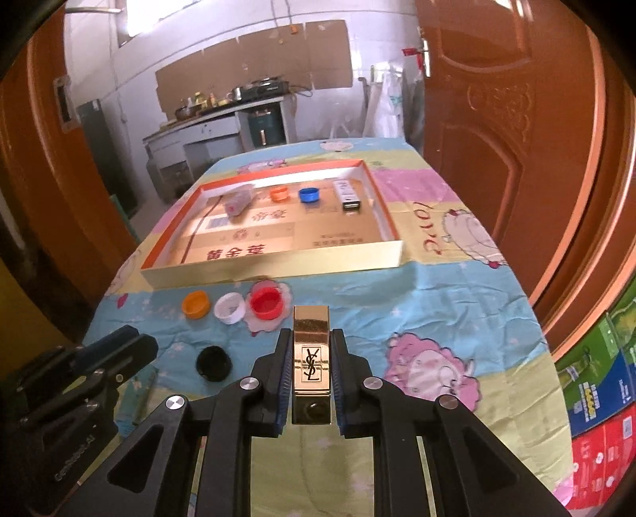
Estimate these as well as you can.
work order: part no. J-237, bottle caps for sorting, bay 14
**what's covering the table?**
the table is covered with a colourful cloth printed with cartoon sheep.

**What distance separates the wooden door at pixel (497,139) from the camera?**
around 434 mm

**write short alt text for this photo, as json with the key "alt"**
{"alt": "a black gripper holding a gold lipstick case over a table with a shallow box and colourful bottle caps"}

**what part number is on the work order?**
part no. J-237

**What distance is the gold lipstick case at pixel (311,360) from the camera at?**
around 107 mm

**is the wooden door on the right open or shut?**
it's open, with the room behind it in view.

